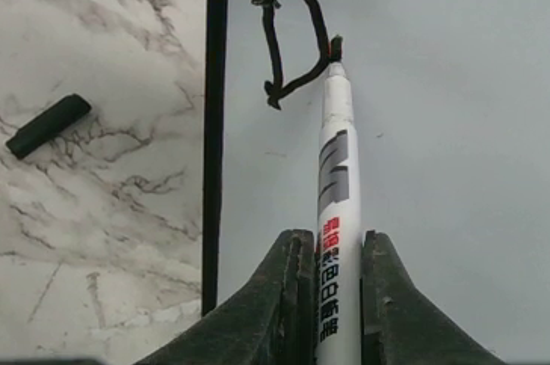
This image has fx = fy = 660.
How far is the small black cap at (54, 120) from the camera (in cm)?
30.4
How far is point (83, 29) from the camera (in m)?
0.341
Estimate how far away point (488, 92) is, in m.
0.203
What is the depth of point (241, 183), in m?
0.221
